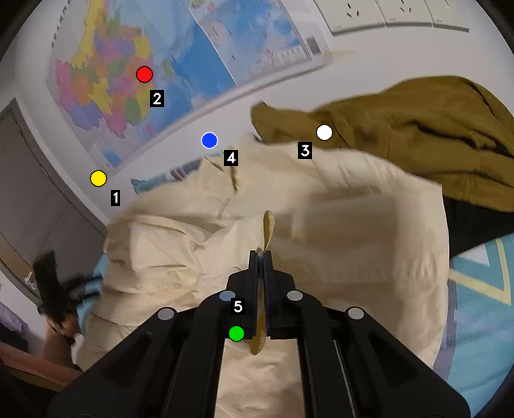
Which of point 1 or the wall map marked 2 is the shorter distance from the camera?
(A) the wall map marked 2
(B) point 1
(A) the wall map marked 2
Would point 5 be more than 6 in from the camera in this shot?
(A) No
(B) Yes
(A) No
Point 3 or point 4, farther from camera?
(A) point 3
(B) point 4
(B) point 4
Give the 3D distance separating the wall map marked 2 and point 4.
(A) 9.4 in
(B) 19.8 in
(A) 9.4 in
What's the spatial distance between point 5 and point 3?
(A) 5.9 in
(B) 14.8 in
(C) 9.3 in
(C) 9.3 in
